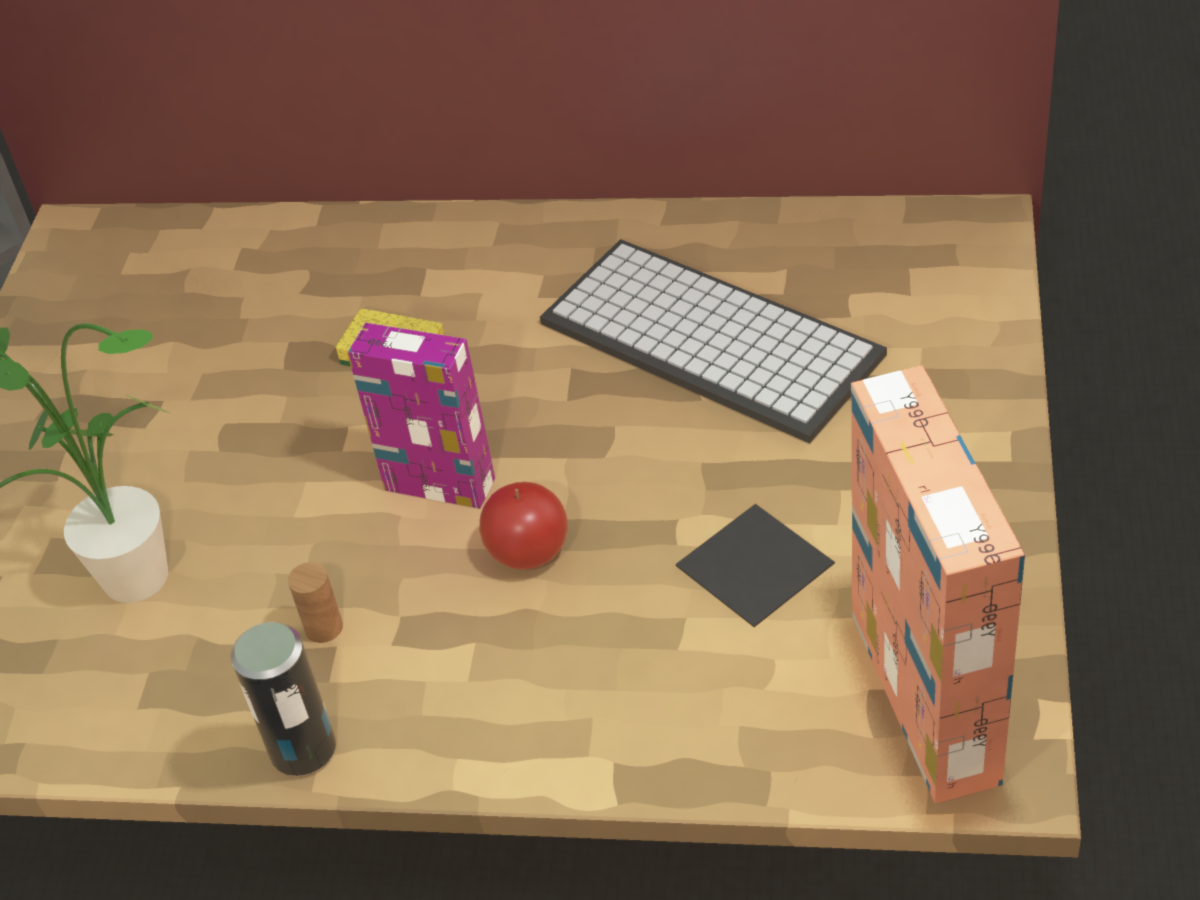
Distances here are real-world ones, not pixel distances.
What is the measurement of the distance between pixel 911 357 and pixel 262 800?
0.699 meters

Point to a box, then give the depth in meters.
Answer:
(933,582), 1.237 meters

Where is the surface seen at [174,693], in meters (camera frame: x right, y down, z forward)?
(-0.346, 0.198, 1.533)

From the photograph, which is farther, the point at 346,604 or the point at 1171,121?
the point at 1171,121

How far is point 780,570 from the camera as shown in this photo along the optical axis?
155.4cm

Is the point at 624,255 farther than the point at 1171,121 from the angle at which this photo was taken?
No

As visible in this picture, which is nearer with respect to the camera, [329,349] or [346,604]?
[346,604]

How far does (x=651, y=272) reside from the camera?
1.804 m

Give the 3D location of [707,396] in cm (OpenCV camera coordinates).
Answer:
(9.7, -4.8, 169.9)

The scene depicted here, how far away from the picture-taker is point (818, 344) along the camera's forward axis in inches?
67.45

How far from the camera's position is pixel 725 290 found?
1.776 metres

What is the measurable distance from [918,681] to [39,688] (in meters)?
0.719

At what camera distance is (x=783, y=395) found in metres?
1.677

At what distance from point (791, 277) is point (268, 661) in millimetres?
684

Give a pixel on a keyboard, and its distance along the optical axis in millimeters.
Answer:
(715, 339), 1731 millimeters

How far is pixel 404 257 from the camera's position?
6.176ft

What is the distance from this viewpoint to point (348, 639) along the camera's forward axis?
1.553 metres

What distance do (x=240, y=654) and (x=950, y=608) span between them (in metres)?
0.518

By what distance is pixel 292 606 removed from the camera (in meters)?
1.584
